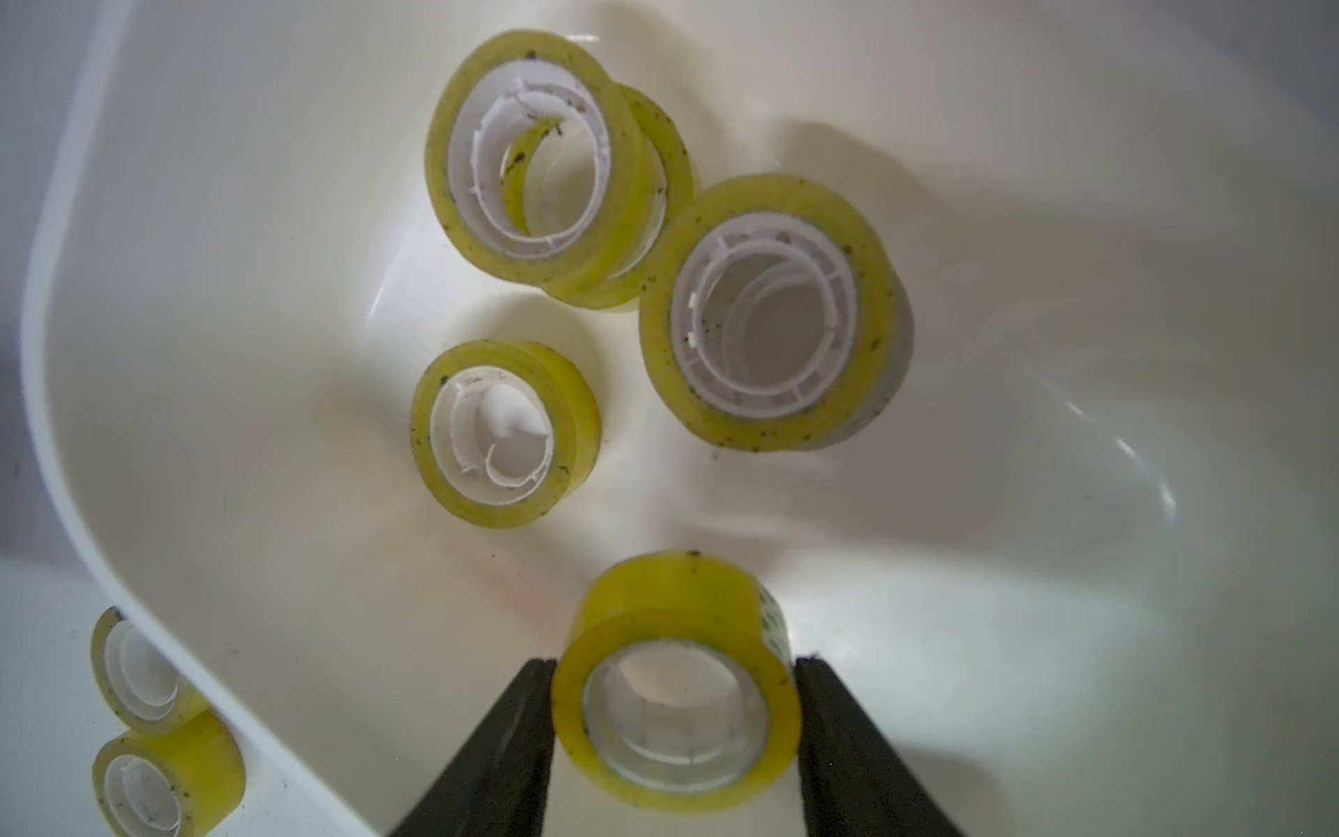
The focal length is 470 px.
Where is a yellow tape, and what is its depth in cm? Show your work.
Position in the image: (532, 361)
Edges: (410, 434), (600, 434)
Apparent size = 600 - 410 = 190 px
Real size ~ 5.2 cm
Depth = focal length * real size / apparent size = 470 * 5.2 / 190 = 12.9 cm
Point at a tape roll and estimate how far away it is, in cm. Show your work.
Position in the image: (499, 478)
Edges: (410, 434), (600, 434)
Apparent size = 600 - 410 = 190 px
Real size ~ 5.2 cm
Depth = focal length * real size / apparent size = 470 * 5.2 / 190 = 12.9 cm
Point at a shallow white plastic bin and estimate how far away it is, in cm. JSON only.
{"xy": [1053, 565], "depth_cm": 12.0}
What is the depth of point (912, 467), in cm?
12.3
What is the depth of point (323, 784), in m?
0.089
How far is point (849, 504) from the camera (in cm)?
12.7
